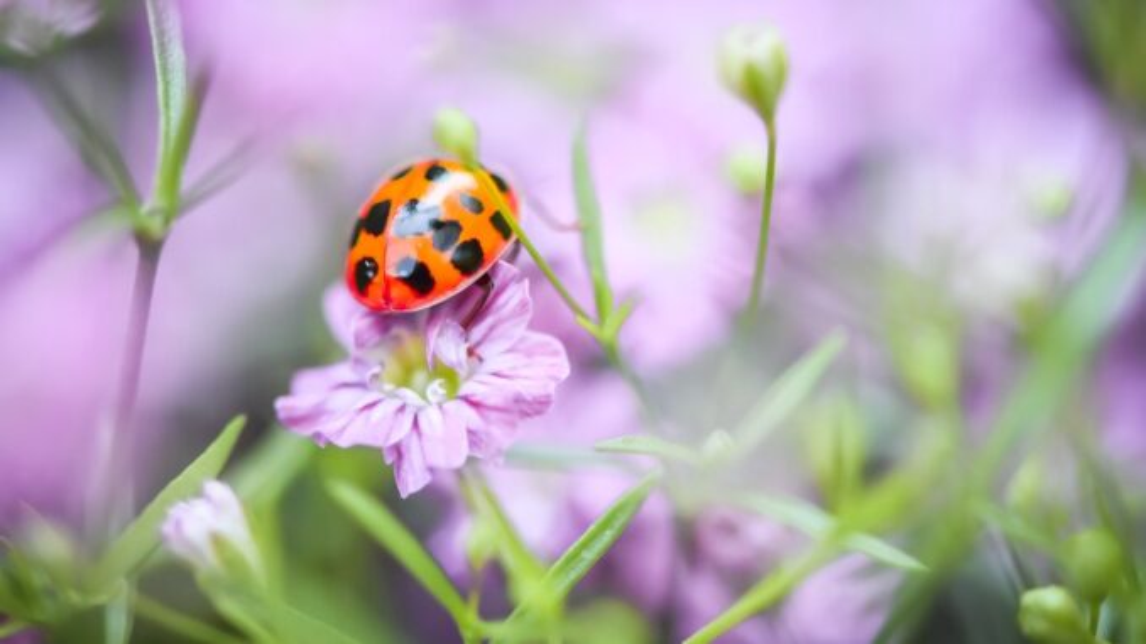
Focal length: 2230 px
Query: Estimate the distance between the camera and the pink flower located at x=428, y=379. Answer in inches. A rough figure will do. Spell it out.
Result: three inches
